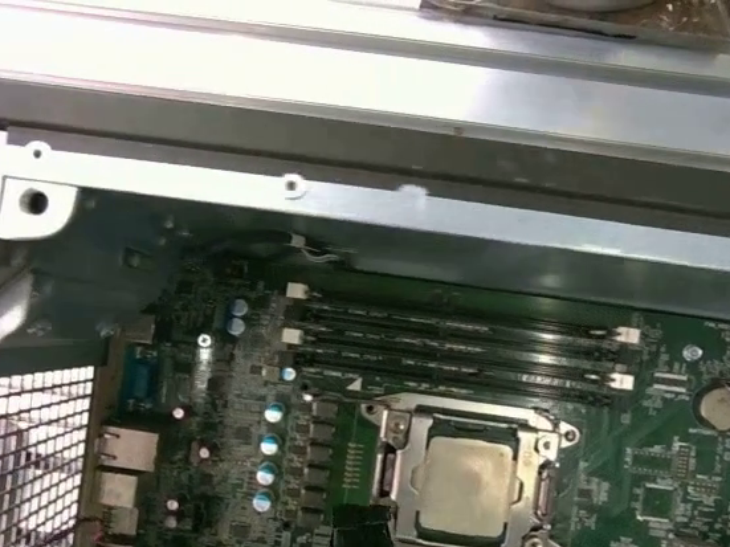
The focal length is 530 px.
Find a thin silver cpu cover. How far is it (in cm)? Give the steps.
Pixel: (467, 488)
Endpoints: (411, 481), (513, 492)
Span in pixels = sqrt((513 - 411)^2 + (492 - 481)^2) = 103 px
True span: about 4.7 cm
Depth = focal length * true span / span in pixels = 530 * 4.7 / 103 = 24.2 cm
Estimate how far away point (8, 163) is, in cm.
10.2
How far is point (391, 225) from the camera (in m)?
0.100
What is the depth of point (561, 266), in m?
0.177
